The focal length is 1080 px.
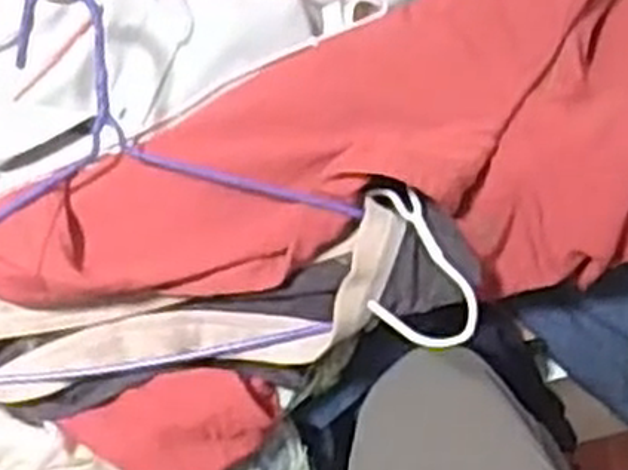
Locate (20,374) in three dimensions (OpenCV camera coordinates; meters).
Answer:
(-0.168, 0.080, 0.661)

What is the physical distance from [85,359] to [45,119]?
0.15 meters

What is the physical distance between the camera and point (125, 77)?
0.68 metres

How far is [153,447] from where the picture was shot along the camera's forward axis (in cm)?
65.2

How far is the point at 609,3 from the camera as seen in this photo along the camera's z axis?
71.1 centimetres

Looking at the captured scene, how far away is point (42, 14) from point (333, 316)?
0.863ft

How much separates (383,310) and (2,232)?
0.22 m

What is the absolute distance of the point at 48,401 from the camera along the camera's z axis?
657 millimetres

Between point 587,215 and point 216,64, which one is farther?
point 216,64

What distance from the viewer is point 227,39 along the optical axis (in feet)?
2.25

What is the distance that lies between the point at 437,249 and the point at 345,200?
0.06 m

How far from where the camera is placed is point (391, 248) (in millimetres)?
619

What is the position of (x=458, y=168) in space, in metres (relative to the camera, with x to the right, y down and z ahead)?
(0.084, -0.039, 0.624)

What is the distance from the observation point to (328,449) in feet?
2.33

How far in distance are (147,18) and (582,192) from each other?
289 mm

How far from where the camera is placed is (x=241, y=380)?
0.64m

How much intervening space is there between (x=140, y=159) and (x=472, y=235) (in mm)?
199

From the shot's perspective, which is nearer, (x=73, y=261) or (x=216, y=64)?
(x=73, y=261)

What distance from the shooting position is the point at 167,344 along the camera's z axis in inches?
25.57

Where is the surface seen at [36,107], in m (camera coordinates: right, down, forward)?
(-0.168, -0.079, 0.688)
